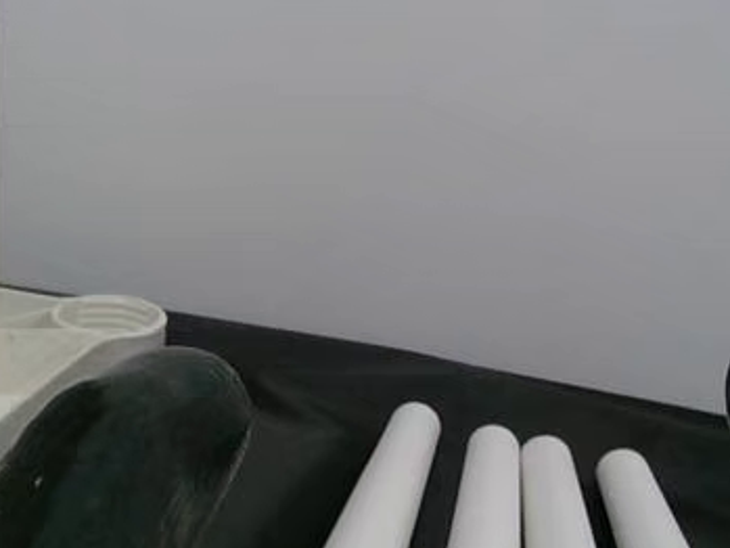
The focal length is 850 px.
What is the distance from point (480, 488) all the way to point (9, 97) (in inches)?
15.15

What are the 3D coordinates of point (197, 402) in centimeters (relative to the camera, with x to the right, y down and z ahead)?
(-1.7, 1.3, 8.5)

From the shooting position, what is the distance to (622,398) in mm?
484

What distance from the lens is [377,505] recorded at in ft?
1.049

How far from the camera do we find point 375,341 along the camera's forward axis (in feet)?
1.673

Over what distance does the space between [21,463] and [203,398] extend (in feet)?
0.069

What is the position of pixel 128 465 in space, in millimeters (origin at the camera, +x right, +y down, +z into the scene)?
(-20, 16, 71)

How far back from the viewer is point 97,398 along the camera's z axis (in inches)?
3.09

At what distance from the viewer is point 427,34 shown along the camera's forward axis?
466mm

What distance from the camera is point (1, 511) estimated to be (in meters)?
0.064

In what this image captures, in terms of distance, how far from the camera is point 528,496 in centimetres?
33.7

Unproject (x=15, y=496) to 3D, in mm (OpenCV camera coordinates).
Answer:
(-27, 17, 65)

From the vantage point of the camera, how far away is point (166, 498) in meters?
0.075

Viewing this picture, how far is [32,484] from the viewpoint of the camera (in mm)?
67
